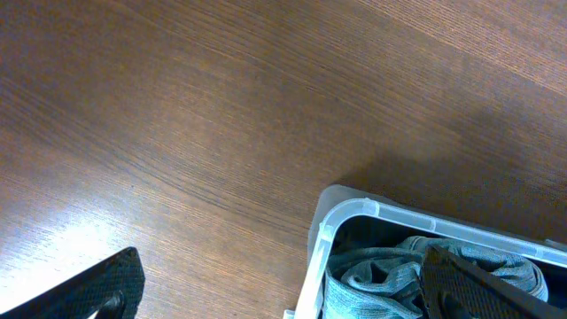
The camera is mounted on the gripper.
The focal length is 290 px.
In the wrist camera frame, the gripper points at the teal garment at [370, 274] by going down.
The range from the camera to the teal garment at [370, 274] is 222 mm.
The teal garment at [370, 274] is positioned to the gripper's right.
